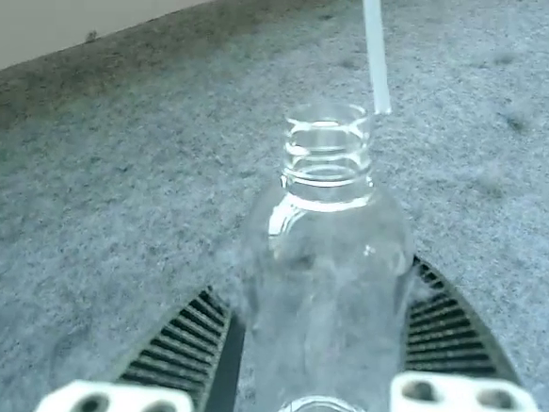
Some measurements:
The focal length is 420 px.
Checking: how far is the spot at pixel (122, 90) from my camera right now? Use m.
Its depth is about 0.375 meters.
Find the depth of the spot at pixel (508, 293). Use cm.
The camera is 23.0 centimeters from the spot at pixel (508, 293).
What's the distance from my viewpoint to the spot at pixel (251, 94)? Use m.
Depth: 0.370 meters.
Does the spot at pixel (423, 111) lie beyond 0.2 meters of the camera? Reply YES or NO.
YES
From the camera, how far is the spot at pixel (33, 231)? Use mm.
I'd estimate 264 millimeters.
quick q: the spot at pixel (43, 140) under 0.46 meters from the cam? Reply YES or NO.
YES
